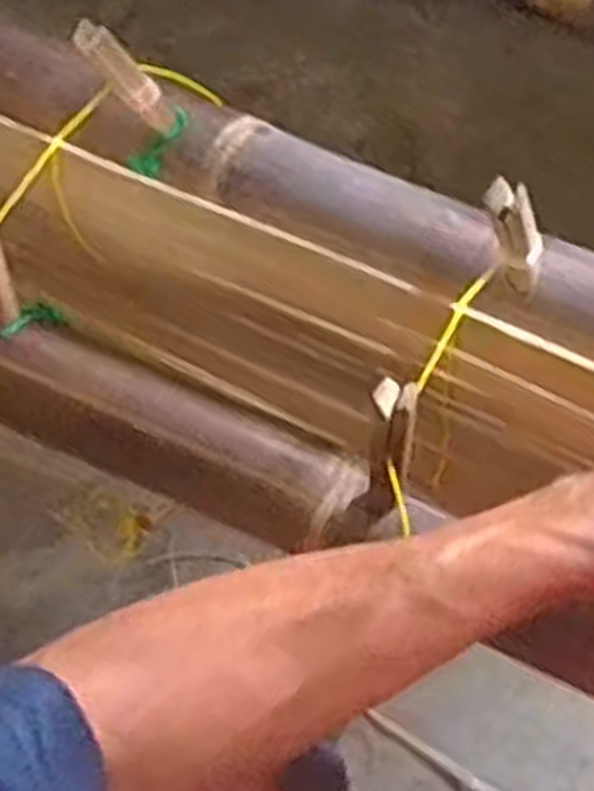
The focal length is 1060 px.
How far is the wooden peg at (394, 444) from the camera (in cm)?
39.3
